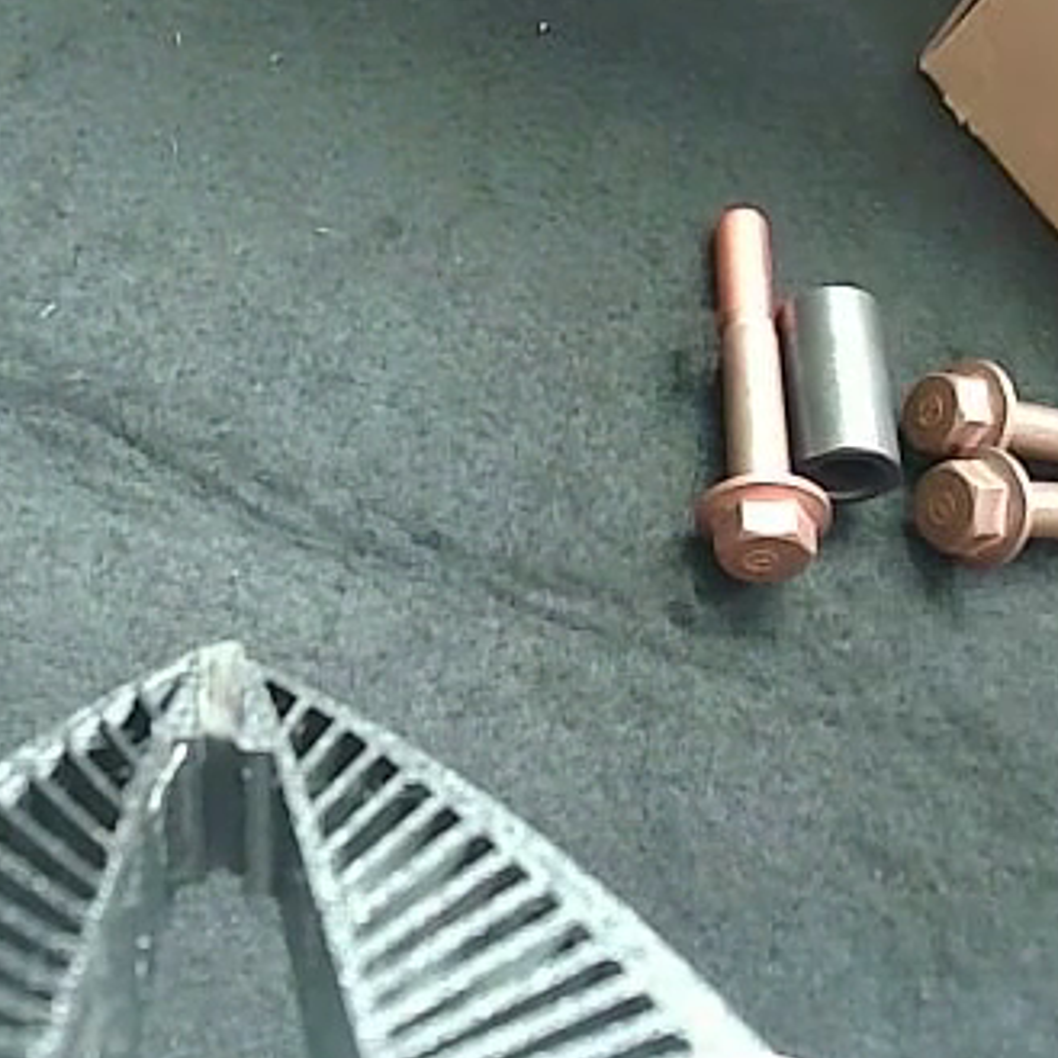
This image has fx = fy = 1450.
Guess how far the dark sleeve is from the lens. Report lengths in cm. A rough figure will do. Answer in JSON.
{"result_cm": 24}
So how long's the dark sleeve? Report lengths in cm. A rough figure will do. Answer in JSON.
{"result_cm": 4}
